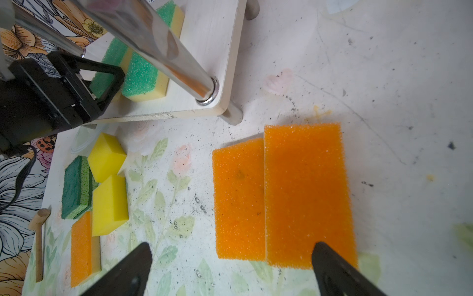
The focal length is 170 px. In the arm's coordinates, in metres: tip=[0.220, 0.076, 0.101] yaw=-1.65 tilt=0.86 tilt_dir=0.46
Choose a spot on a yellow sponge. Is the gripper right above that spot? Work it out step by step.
Yellow sponge: at (109, 198)
Where the gripper would land: (264, 233)
Error right in the image ≈ -0.297 m
Error up in the image ≈ 0.030 m
Image right, in the arm's axes = (cos(yaw), sin(yaw)) = (cos(-1.65), sin(-1.65)) = (-0.079, -0.997)
Image up, in the arm's axes = (-sin(yaw), cos(yaw)) = (0.997, -0.079)
Move = error right * image right + error up * image up = -0.297 * (-0.079, -0.997) + 0.030 * (0.997, -0.079) = (0.053, 0.294) m
New position = tip + move = (0.220, 0.076) + (0.053, 0.294) = (0.273, 0.370) m
Length of the move = sqrt(0.053^2 + 0.294^2) = 0.299 m
Lined up (within 0.02 m)? 0.299 >= 0.02, so no
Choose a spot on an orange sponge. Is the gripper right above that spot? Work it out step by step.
Orange sponge: at (239, 175)
Where the gripper would land: (264, 233)
Error right in the image ≈ -0.033 m
Error up in the image ≈ 0.052 m
Image right, in the arm's axes = (cos(yaw), sin(yaw)) = (cos(-1.65), sin(-1.65)) = (-0.079, -0.997)
Image up, in the arm's axes = (-sin(yaw), cos(yaw)) = (0.997, -0.079)
Move = error right * image right + error up * image up = -0.033 * (-0.079, -0.997) + 0.052 * (0.997, -0.079) = (0.054, 0.029) m
New position = tip + move = (0.220, 0.076) + (0.054, 0.029) = (0.274, 0.105) m
Length of the move = sqrt(0.054^2 + 0.029^2) = 0.061 m
Lined up (within 0.02 m)? 0.061 >= 0.02, so no
